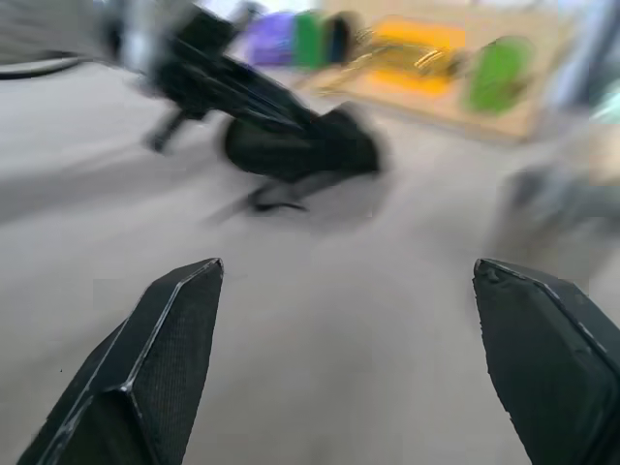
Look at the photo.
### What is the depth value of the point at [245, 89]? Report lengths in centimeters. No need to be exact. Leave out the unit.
25

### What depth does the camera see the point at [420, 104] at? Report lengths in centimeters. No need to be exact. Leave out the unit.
46

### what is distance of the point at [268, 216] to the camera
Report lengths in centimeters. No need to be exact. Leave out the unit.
28

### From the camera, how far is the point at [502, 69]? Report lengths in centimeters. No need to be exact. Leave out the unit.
40

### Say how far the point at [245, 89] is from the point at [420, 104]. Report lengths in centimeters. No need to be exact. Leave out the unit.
28

